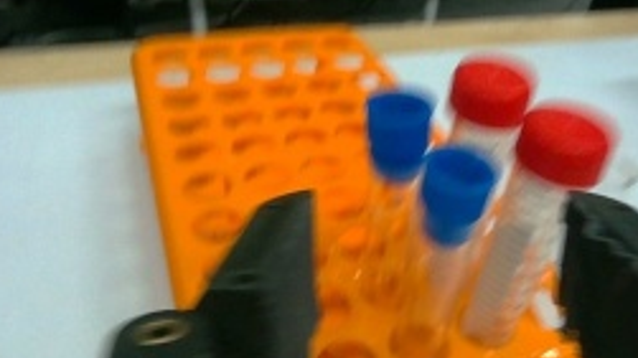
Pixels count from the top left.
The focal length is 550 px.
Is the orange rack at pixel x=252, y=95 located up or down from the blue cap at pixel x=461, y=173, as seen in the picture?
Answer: up
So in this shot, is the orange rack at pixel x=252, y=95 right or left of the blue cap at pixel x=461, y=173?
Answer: left
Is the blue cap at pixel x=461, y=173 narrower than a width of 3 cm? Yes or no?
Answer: Yes.
